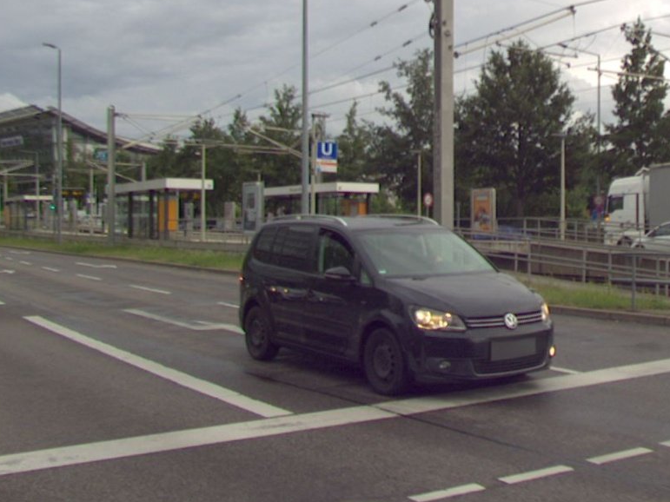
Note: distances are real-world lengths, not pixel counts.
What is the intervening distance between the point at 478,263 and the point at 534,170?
46.2 meters

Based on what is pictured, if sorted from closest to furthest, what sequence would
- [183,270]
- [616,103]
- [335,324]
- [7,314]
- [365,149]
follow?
[335,324] → [7,314] → [183,270] → [616,103] → [365,149]

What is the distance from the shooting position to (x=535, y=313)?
7775 millimetres

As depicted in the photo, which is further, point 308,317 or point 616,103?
point 616,103

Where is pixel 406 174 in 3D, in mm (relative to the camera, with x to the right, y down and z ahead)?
(5588, -5741, 66436)

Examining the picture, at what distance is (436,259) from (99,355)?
4561 mm

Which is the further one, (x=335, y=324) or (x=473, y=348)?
(x=335, y=324)

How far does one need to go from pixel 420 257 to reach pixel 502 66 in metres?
47.1

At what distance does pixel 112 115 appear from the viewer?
45.9 metres

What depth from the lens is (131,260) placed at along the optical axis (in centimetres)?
3713

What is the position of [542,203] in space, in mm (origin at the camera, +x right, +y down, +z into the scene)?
(15668, -3476, 63688)

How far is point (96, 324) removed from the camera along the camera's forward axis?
14864mm

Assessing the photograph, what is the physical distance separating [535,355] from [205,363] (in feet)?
13.8

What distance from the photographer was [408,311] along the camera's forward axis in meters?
7.60

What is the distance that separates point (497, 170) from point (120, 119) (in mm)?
23676

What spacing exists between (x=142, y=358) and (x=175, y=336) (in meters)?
2.01

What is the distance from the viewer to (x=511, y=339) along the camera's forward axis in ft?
25.0

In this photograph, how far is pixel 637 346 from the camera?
10629mm

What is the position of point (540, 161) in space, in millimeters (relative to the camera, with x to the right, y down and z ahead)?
(13822, -5767, 56656)

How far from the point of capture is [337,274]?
8.36m

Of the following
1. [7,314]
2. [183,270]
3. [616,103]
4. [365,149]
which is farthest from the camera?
[365,149]

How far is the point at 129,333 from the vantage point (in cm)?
1342

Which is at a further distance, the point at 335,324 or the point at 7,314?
the point at 7,314
